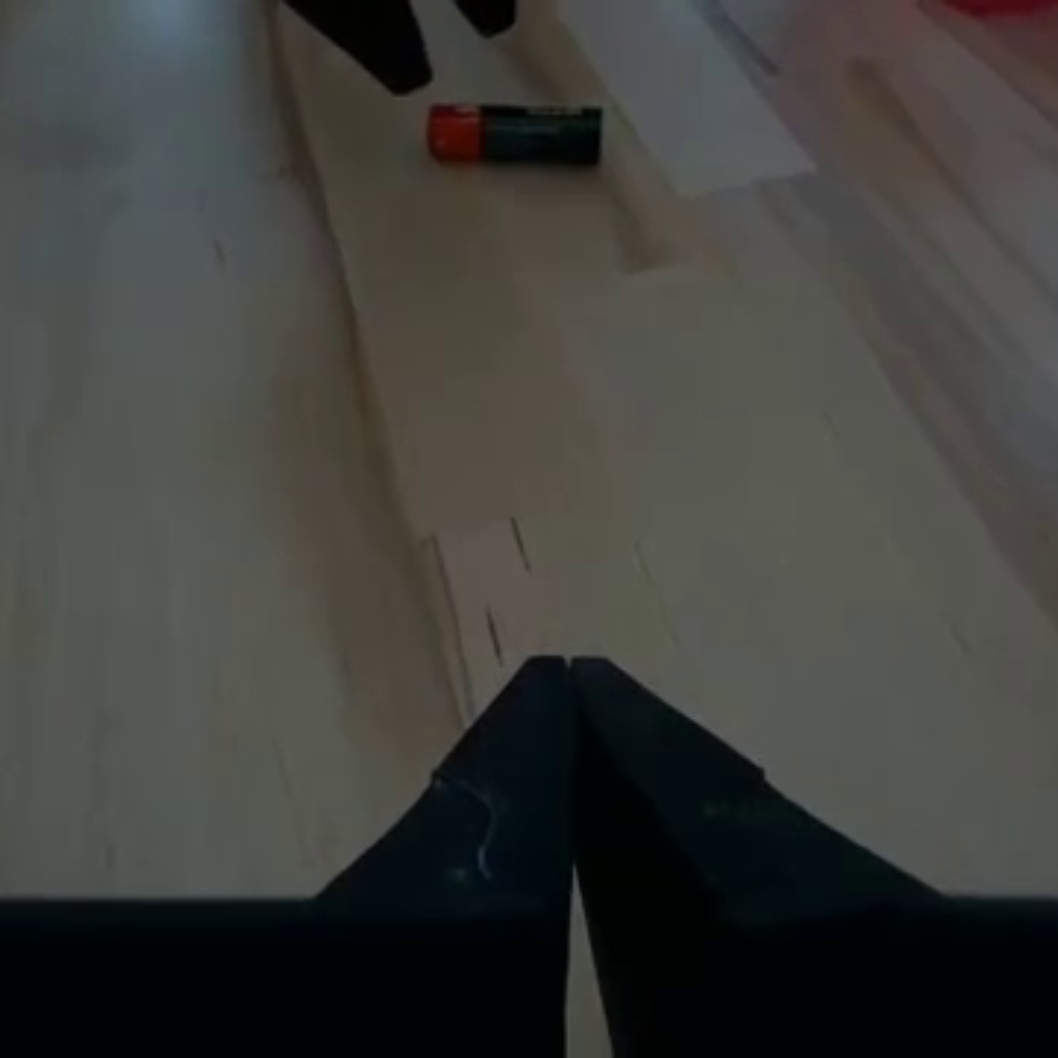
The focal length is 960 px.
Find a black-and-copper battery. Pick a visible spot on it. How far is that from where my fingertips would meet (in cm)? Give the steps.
Where the fingertips would meet: pixel (569, 694), depth ≈ 10.9 cm
Black-and-copper battery: pixel (477, 133), depth ≈ 26.4 cm
Forward = object depth − fingertip depth = 26.4 − 10.9 = 15.5 cm
Right of the fingertips ≈ -1.0 cm
Down from the fingertips ≈ -12.9 cm
Distance = √(forward² + right² + down²) = √(15.5² + (-1.0)² + (-12.9)²) = 20.2 cm
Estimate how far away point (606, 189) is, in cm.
26.2
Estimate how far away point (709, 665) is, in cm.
17.5
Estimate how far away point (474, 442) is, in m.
0.210
